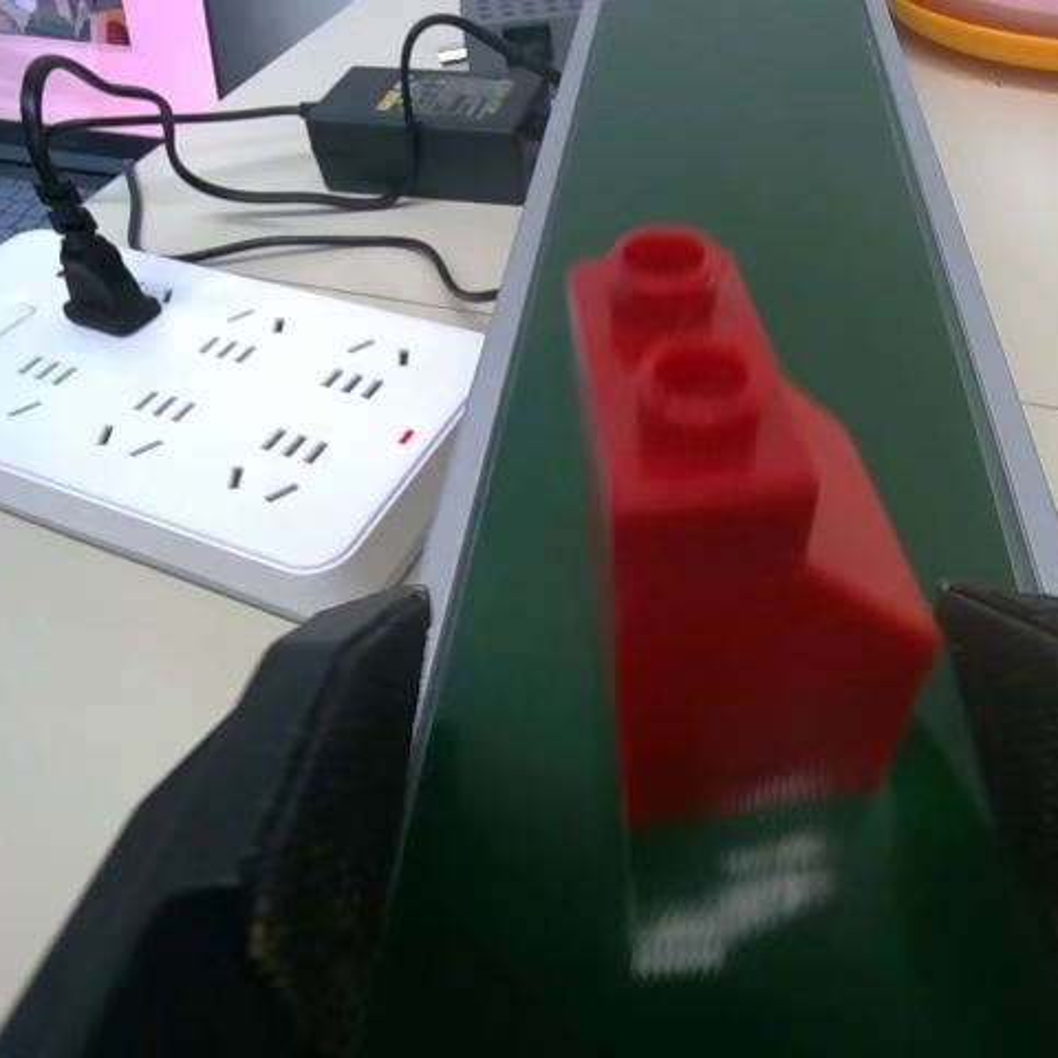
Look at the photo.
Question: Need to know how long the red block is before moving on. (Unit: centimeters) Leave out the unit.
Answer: 6.2

